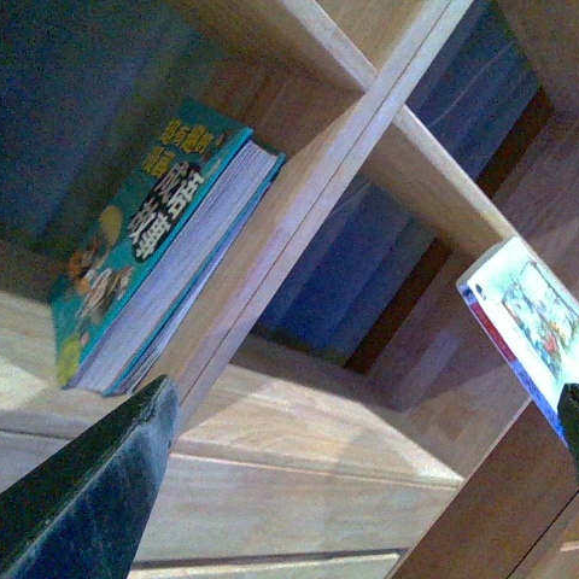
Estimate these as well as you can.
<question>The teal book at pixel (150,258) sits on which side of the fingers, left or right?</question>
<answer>left</answer>
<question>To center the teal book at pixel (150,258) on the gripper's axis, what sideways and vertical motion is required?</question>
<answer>left by 5.5 inches / down by 3.5 inches</answer>
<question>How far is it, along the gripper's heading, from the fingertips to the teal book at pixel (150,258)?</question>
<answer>10.0 inches</answer>
